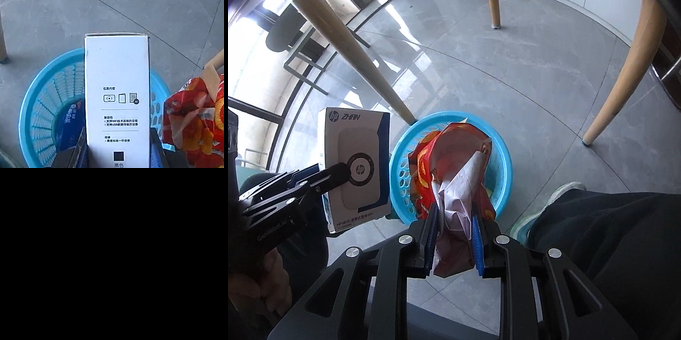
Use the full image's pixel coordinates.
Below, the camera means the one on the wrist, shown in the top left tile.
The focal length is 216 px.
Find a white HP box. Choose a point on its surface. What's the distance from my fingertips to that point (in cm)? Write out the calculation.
Where the fingertips would meet: at (118, 139), depth ≈ 13.1 cm
White HP box: at (117, 111), depth ≈ 9.5 cm
Ahead = object depth - fingertip depth = 9.5 - 13.1 = -3.6 cm
Right of the fingertips ≈ 0.0 cm
Down from the fingertips ≈ -2.2 cm
Total distance = sqrt(ahead^2 + right^2 + down^2) = sqrt((-3.6)^2 + 0.0^2 + (-2.2)^2) = 4.2 cm
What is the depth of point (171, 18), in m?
0.733
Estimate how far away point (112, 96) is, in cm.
9.5
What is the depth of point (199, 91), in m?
0.177
